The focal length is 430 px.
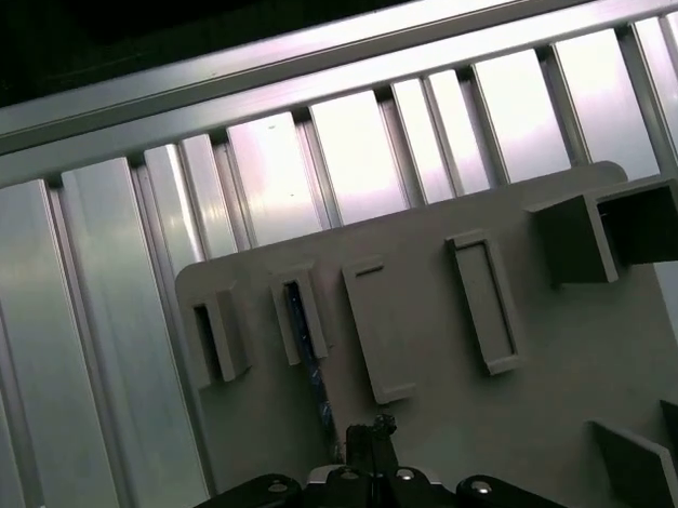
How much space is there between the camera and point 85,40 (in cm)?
96.7

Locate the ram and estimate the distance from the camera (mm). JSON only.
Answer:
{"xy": [307, 334], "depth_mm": 164}

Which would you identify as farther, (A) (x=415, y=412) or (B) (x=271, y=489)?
(A) (x=415, y=412)

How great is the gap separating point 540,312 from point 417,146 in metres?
0.092

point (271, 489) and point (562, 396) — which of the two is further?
point (562, 396)

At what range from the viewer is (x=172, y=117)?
0.197 meters

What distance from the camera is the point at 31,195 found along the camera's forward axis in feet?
0.634

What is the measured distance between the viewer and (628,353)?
18.6cm

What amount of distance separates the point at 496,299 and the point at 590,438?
0.244 ft

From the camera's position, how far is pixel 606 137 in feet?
0.654

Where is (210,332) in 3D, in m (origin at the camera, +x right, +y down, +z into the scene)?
(-0.051, 0.031, 0.169)

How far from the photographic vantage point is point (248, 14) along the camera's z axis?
38.92 inches

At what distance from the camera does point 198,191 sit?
0.194 m

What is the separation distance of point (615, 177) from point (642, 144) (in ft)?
0.083

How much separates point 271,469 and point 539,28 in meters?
0.235

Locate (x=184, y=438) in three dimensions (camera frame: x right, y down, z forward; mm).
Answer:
(-68, 81, 186)

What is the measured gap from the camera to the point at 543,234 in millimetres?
185

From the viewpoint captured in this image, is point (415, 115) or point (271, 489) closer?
point (271, 489)
